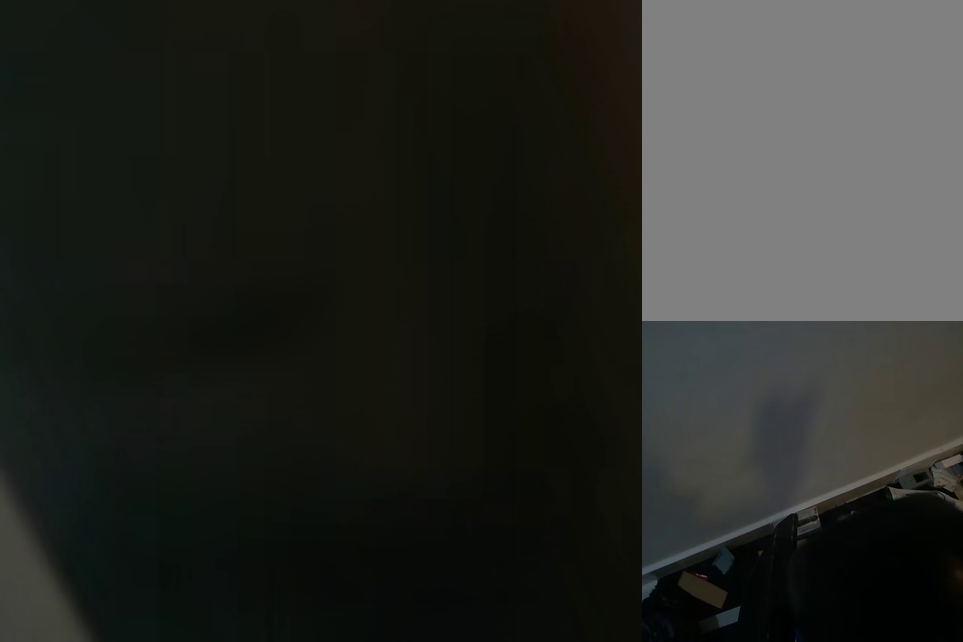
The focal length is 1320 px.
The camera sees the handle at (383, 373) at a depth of 0.06 m.
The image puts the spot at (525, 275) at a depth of 0.06 m.
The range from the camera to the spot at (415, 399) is 0.06 m.
